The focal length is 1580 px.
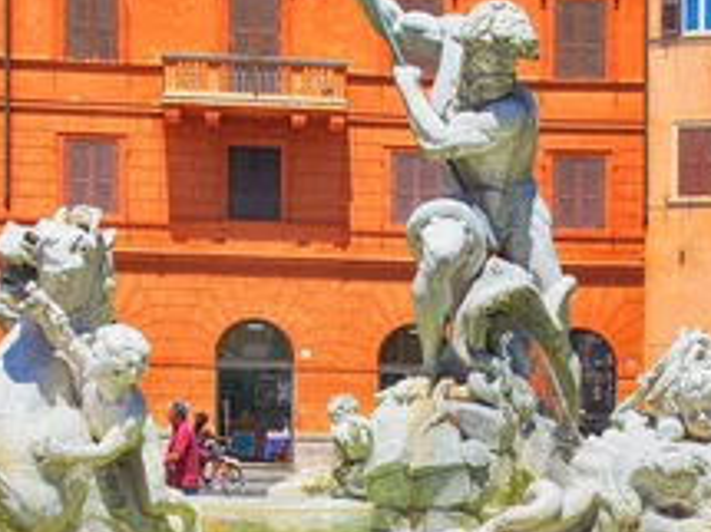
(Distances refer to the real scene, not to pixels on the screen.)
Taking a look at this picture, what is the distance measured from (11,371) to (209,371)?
89.8 ft

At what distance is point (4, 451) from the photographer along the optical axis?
4894 millimetres

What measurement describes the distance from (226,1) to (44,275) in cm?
2826

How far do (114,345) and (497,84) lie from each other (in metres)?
3.43

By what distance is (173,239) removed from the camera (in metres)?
32.6

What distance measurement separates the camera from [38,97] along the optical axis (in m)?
32.6

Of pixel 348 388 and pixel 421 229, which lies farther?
pixel 348 388

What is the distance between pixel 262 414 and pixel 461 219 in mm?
25554

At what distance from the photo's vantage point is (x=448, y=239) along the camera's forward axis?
743cm

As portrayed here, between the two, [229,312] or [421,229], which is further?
[229,312]

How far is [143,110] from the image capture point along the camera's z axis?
32.7 m

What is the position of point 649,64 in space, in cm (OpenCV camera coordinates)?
(610, -415, 3284)

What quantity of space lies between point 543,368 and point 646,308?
25626 millimetres

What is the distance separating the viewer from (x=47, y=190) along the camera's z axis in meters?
32.7

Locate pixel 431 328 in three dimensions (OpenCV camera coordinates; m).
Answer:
(0.36, 0.30, 7.46)

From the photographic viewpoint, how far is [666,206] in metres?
32.5

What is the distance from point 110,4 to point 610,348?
12.4m

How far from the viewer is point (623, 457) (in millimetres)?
4363

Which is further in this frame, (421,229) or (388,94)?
(388,94)

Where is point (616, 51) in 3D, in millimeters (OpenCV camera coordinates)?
(5498, -4490, 33412)

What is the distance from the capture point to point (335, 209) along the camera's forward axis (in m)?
32.7
